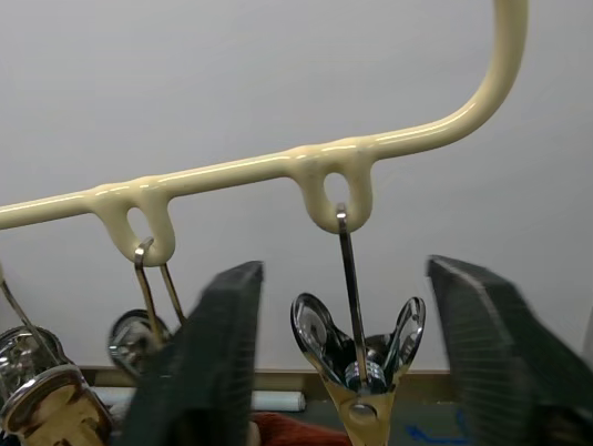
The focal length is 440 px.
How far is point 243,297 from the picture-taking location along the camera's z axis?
0.083 metres

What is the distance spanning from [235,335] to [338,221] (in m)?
0.059

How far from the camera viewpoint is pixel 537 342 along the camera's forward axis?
0.221 feet

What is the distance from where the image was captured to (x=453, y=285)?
8.9 centimetres

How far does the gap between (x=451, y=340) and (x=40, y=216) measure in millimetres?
123

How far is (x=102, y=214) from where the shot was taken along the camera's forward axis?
0.403 feet

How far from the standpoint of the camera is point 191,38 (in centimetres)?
72.6

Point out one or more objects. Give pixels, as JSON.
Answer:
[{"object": "outermost clip", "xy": [355, 348]}]

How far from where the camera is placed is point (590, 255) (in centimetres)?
79.8

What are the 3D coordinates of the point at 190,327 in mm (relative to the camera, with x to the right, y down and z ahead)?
(-18, 18, 74)

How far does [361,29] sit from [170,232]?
656 millimetres

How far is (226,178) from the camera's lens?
13.3 centimetres

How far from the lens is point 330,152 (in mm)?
114

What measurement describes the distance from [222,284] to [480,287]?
5.1 centimetres

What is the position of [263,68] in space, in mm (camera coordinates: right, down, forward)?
(-56, -262, 729)
